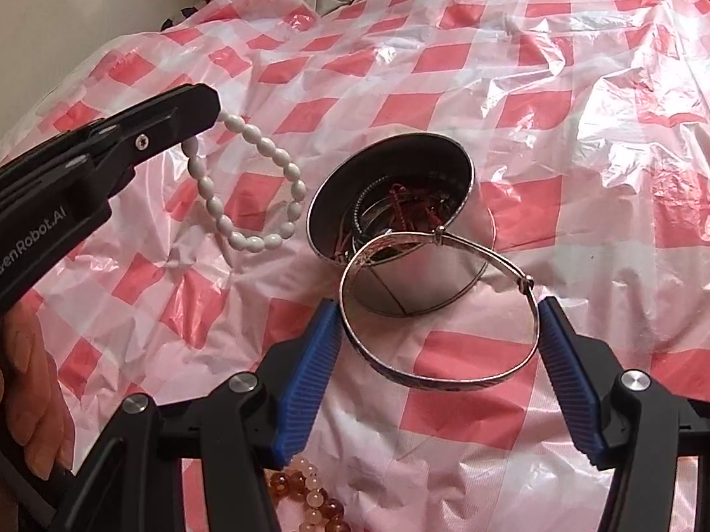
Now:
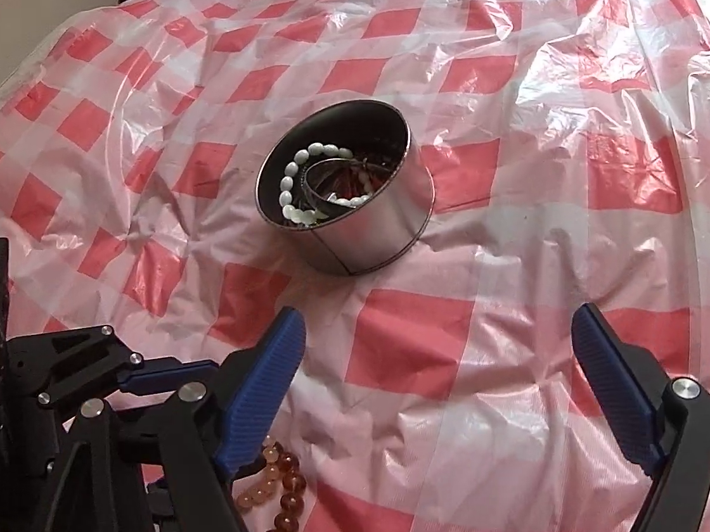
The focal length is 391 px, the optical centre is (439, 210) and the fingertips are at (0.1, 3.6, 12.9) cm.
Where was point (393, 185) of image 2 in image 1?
[456, 221]
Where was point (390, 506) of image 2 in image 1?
out of view
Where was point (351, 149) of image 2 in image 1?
[405, 185]
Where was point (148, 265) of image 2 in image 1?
[187, 294]
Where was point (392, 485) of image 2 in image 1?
out of view
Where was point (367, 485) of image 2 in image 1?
out of view
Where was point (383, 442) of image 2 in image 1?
[441, 492]
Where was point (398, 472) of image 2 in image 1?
[456, 523]
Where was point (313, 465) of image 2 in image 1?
[360, 513]
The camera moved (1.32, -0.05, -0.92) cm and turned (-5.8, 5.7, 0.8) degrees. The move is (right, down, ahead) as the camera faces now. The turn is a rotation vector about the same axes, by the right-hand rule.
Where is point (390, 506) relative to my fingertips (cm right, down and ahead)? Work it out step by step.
Same point in image 1: out of view, so can't triangulate
Depth ~ 12.4 cm
Right of the camera ~ -2.0 cm
Down from the camera ~ 12.1 cm
Offset = (right, down, depth) - fingertips = (-2.0, 12.1, 12.4) - (0.1, 3.6, 12.9) = (-2.1, 8.5, -0.5) cm
Is that point where the fingertips would close? no
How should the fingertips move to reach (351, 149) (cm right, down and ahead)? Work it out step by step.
Same point in image 1: (405, 185)
Lens distortion: too large to triangulate
Depth ~ 24.8 cm
Right of the camera ~ -5.7 cm
Down from the camera ~ -4.0 cm
Offset = (right, down, depth) - fingertips = (-5.7, -4.0, 24.8) - (0.1, 3.6, 12.9) = (-5.8, -7.6, 11.9) cm
Is that point where the fingertips would close? no
